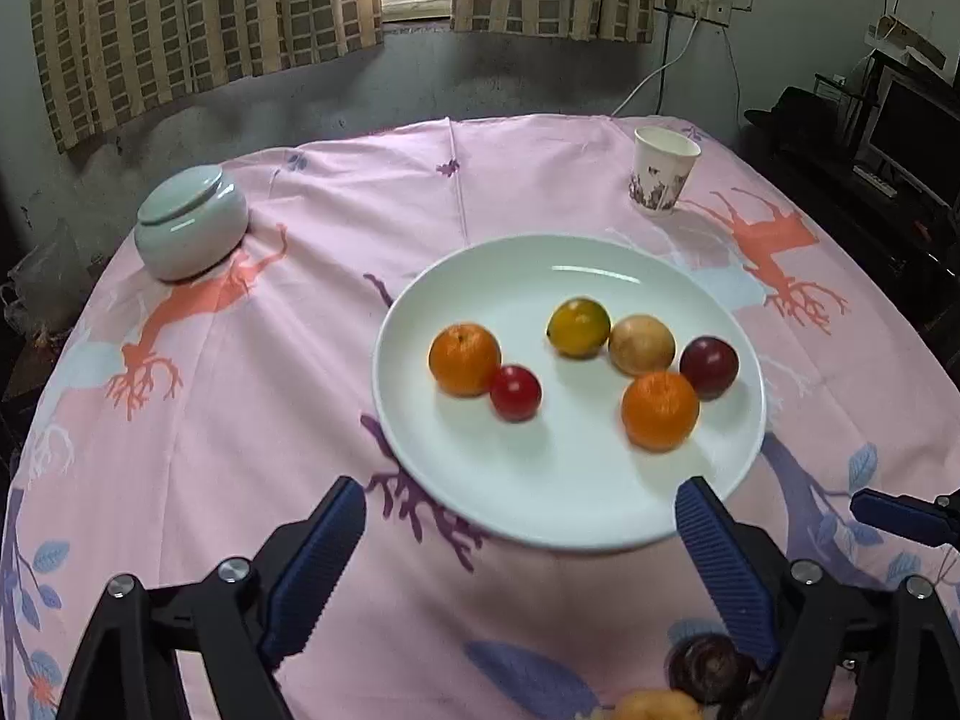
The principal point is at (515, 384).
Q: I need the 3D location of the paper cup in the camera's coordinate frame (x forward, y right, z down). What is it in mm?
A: (387, 143, -198)
